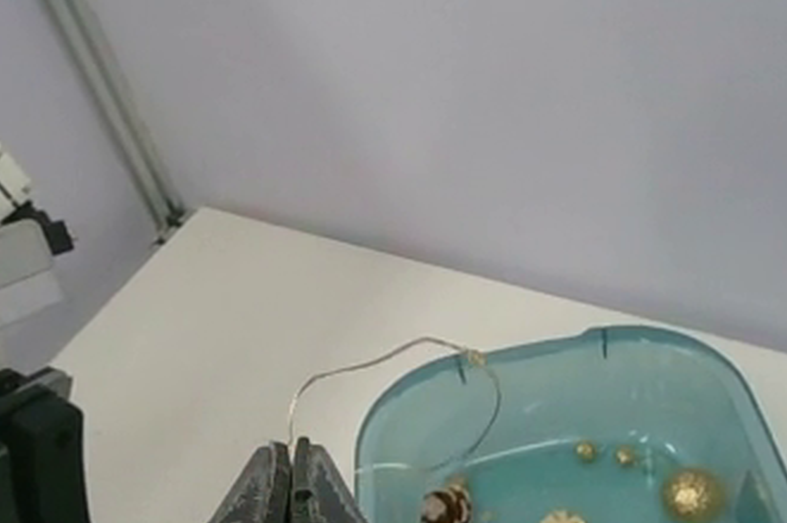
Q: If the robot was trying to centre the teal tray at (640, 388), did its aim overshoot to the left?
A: yes
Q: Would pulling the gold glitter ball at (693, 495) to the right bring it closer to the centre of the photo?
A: no
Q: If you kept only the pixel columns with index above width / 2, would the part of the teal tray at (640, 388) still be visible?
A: yes
